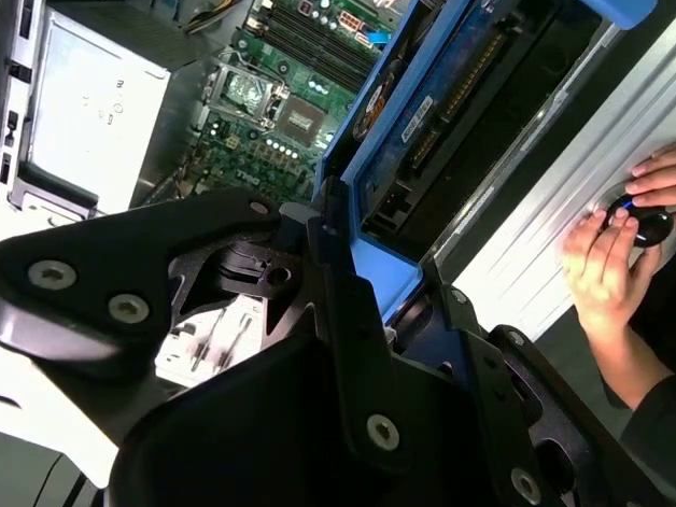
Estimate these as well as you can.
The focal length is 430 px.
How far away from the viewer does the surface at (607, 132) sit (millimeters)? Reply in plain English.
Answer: 457 mm.
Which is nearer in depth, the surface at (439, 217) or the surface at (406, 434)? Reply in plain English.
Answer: The surface at (406, 434) is nearer the lens.
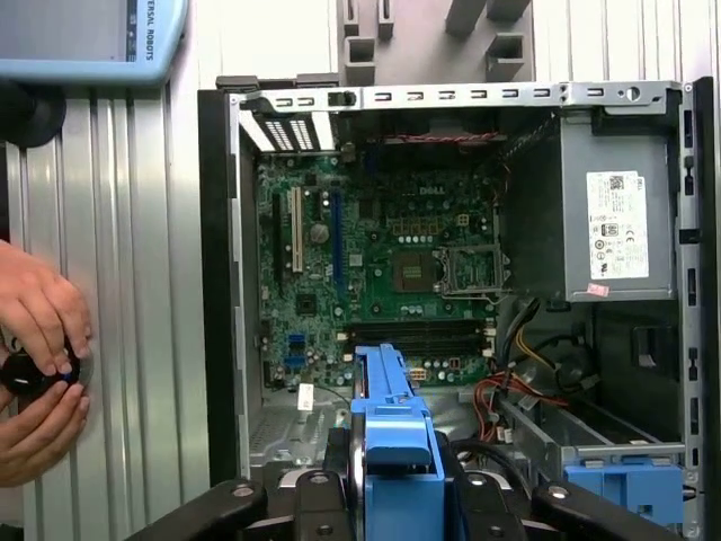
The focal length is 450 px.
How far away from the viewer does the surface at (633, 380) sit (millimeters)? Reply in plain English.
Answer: 396 mm.
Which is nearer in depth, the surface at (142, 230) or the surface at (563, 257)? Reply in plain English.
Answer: The surface at (563, 257) is nearer the lens.
